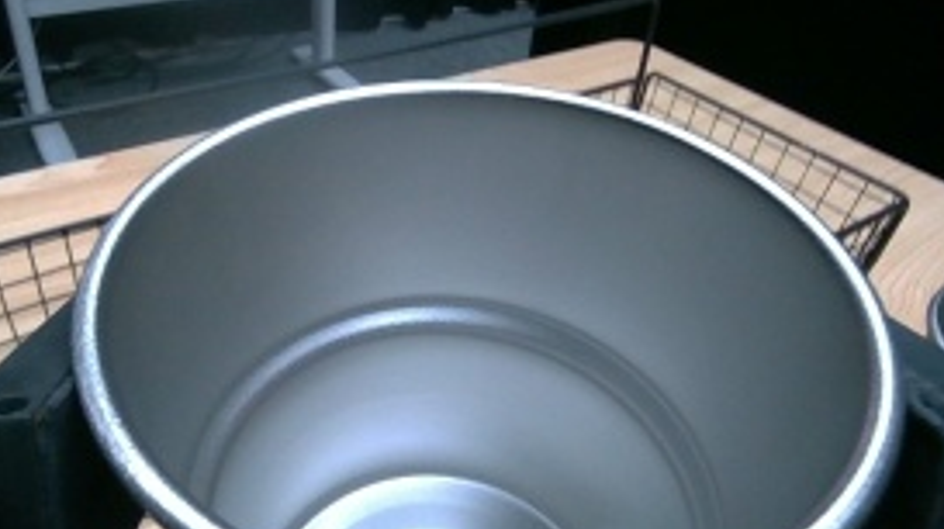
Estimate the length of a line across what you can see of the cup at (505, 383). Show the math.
True span ≈ 6.6 cm
Edges: (81, 383), (897, 383)
Apparent span = 897 - 81 = 816 px
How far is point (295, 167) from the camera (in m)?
0.090
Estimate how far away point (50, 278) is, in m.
0.360
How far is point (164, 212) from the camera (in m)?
0.078
